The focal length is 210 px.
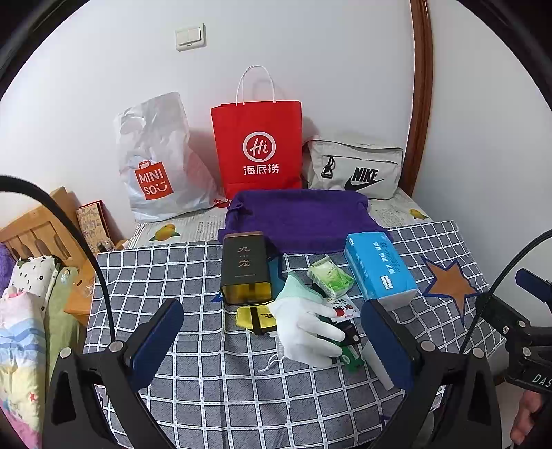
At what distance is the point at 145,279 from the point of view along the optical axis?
0.384 m

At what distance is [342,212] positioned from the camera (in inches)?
21.39

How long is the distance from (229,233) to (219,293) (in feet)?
0.370

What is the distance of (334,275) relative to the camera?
355 millimetres

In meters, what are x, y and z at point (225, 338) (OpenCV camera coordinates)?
(-0.072, 0.151, 0.297)

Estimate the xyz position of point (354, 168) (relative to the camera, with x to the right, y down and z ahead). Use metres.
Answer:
(0.239, -0.207, 0.555)

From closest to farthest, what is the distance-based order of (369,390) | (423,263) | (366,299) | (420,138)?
(369,390) < (366,299) < (423,263) < (420,138)

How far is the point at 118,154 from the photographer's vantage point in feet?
1.266

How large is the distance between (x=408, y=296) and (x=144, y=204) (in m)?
0.634

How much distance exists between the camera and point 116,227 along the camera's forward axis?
29.31 inches

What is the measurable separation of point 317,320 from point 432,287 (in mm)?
290

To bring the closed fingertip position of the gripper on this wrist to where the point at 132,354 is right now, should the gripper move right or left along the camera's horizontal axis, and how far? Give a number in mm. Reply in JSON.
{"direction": "left", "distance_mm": 53}

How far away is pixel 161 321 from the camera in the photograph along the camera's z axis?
81mm

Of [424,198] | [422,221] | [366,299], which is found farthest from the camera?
[424,198]

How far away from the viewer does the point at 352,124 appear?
2.054 feet

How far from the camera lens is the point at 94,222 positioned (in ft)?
2.135

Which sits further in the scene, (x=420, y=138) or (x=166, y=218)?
(x=420, y=138)

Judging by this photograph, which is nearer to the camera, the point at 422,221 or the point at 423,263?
the point at 423,263

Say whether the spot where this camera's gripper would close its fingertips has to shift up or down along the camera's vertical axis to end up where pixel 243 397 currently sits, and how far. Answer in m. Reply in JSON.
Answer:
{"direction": "down", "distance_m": 0.176}

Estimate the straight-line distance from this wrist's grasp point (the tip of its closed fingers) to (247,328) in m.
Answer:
0.181

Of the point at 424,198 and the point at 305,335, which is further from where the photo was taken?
the point at 424,198

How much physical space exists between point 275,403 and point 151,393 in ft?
0.617

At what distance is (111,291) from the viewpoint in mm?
351

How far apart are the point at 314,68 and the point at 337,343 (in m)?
0.722

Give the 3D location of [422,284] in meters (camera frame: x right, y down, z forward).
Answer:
(0.315, 0.092, 0.356)

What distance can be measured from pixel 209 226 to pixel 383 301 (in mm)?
427

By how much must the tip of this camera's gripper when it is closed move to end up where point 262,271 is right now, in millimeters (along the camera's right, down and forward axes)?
(-16, 15, 198)
